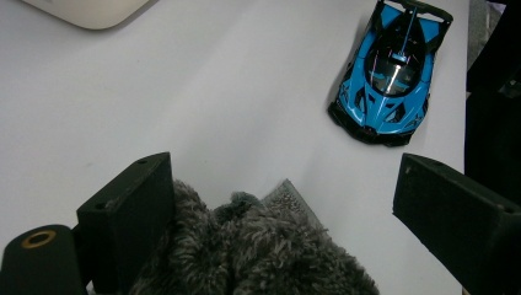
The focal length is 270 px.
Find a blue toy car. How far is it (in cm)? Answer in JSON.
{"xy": [379, 106], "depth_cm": 20.1}
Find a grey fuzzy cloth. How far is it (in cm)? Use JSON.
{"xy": [252, 247], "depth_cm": 8.0}
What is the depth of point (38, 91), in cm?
21.3
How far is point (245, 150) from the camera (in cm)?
20.0
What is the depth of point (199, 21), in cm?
26.4
